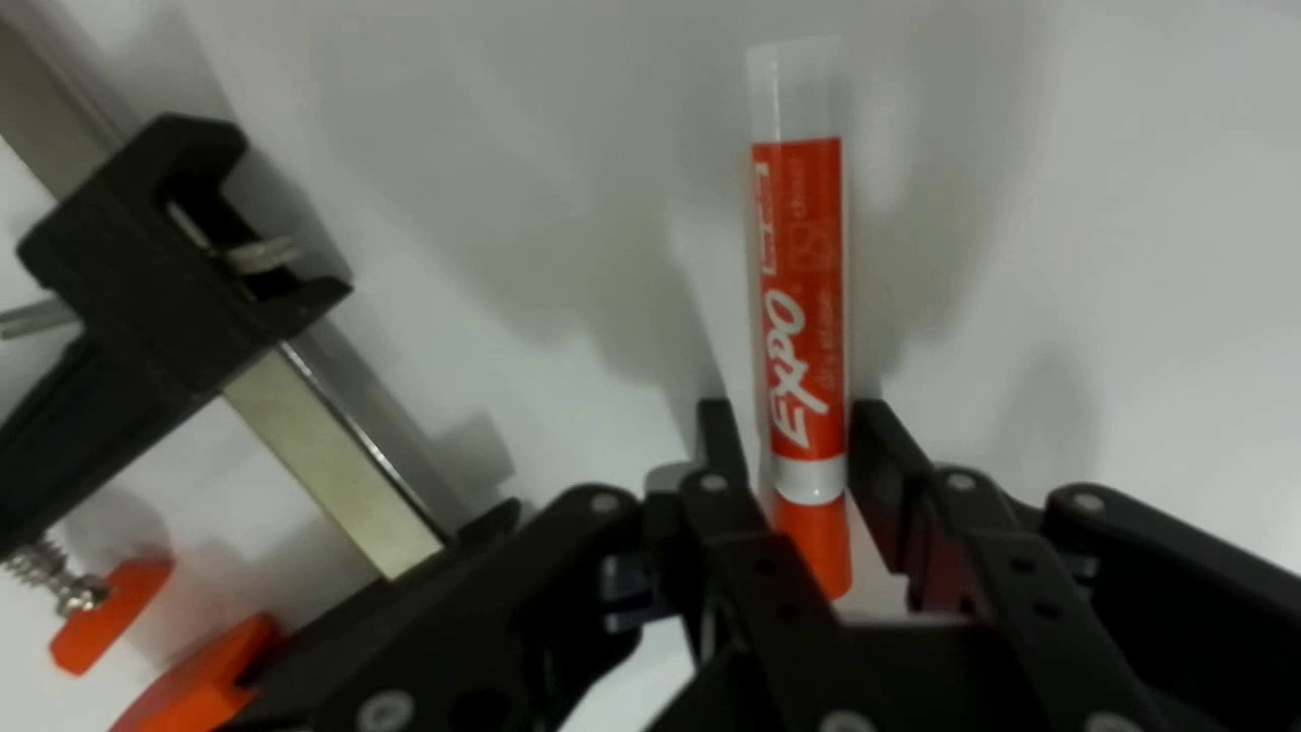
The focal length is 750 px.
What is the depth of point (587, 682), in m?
0.114
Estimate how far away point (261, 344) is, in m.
0.137
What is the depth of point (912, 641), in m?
0.093
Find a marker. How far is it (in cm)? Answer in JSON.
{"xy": [793, 67], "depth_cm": 13.7}
